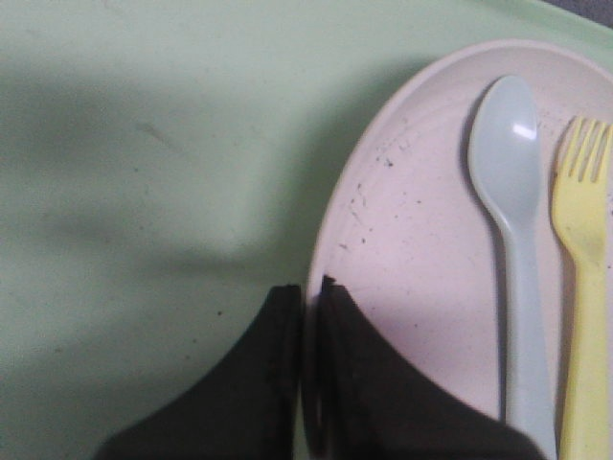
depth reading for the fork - 19 centimeters.
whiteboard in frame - No.
